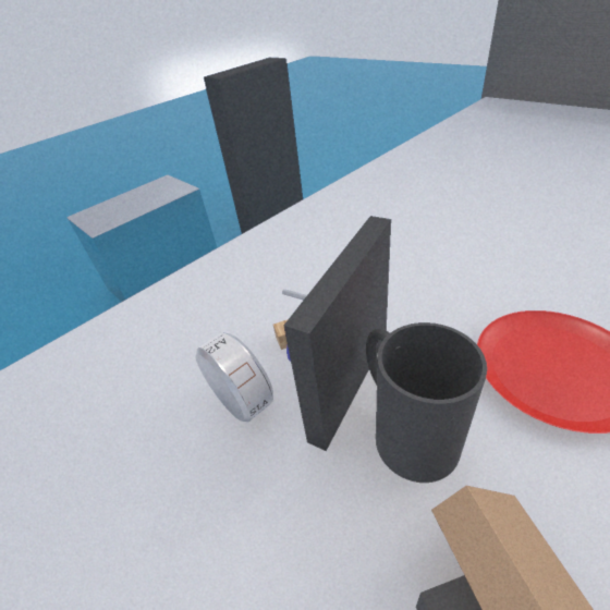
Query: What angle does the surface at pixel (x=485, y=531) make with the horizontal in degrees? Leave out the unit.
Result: 42
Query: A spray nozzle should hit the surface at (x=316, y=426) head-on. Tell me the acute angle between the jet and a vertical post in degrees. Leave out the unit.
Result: 90
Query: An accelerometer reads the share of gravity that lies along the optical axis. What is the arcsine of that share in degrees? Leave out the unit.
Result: 41
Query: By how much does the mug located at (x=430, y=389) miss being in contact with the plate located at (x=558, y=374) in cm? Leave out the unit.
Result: 5.3
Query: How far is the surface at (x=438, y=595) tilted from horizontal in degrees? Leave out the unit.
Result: 0
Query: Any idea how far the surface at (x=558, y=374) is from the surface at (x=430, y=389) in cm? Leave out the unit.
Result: 14.3
